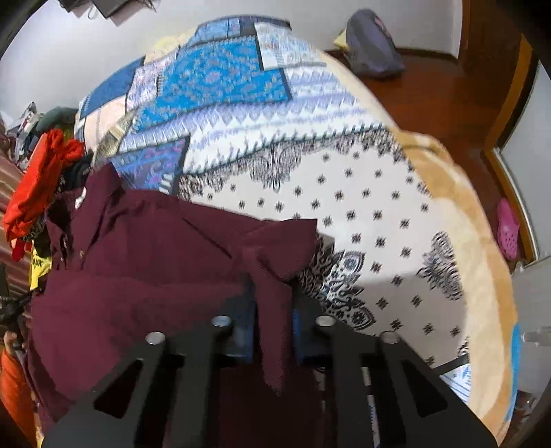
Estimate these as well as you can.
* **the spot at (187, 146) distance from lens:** 238 millimeters
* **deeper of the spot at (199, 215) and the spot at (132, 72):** the spot at (132, 72)
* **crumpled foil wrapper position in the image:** no crumpled foil wrapper in view
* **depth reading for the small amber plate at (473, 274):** can't see any small amber plate
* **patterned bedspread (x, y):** (344, 179)
